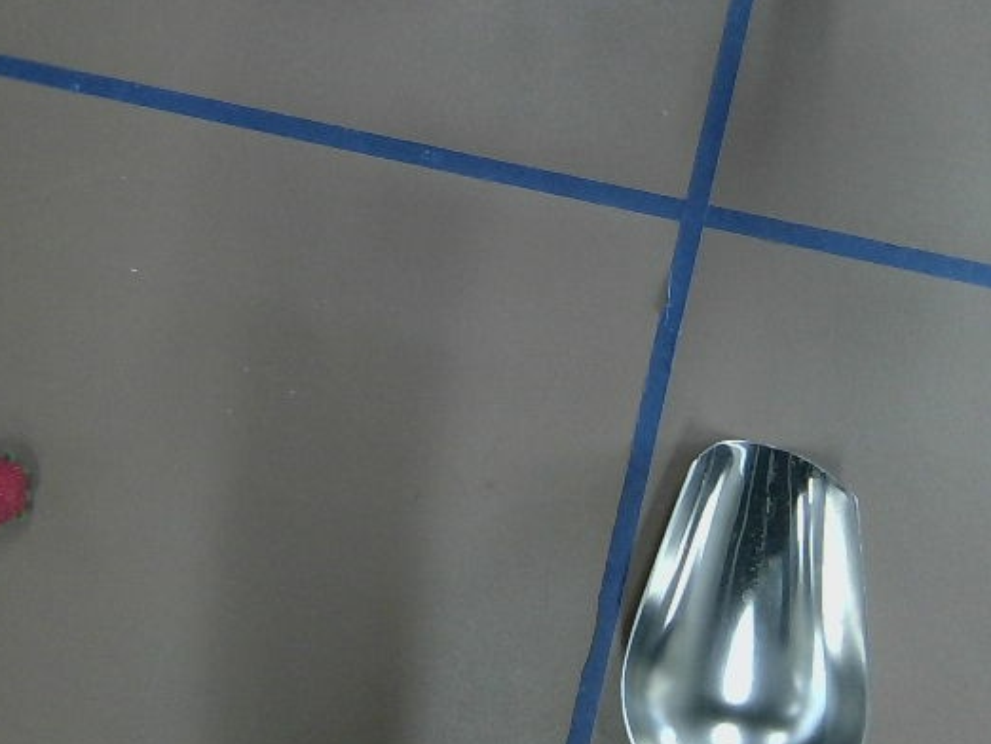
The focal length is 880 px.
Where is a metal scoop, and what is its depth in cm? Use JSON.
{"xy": [743, 688], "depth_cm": 36.2}
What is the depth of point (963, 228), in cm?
39.0
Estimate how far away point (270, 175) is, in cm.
40.1
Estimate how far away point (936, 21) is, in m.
0.395
